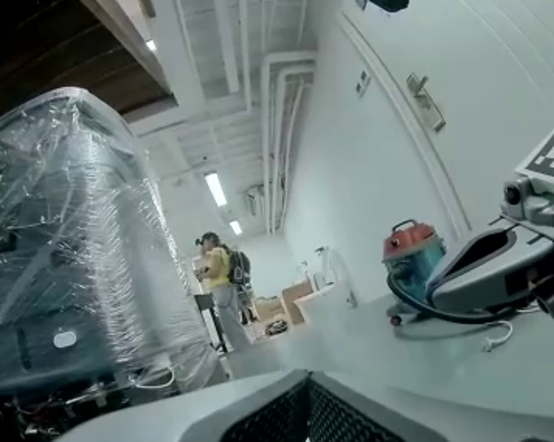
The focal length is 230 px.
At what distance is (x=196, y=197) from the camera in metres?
4.376

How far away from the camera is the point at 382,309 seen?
1464mm

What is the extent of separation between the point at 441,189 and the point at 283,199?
12.597ft

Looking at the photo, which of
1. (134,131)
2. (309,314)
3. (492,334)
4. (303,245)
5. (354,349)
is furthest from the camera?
(303,245)

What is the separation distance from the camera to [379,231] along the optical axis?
1.876 meters

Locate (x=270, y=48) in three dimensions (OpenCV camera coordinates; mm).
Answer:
(-94, -1633, 2032)

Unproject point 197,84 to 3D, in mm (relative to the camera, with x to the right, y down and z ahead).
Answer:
(-774, -1326, 2144)

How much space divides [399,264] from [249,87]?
87.14 inches

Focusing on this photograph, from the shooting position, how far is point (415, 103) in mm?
1093

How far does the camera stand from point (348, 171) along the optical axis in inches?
85.15

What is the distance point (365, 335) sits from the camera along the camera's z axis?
1.055m

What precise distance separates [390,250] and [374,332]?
441 millimetres

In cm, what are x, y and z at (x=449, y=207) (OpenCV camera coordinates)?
(89.6, -10.2, 104.8)

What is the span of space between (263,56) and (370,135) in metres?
1.295

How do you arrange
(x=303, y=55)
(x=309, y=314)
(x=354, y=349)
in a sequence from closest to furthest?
(x=354, y=349)
(x=303, y=55)
(x=309, y=314)

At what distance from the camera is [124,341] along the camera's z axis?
1.320 ft

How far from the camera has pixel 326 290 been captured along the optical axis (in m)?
2.919

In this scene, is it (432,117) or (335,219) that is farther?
(335,219)

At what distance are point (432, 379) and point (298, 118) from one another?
3120 mm

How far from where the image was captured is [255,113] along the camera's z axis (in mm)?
3067

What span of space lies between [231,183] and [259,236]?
1442mm

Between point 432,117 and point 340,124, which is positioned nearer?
point 432,117

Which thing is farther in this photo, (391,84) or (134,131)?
(134,131)
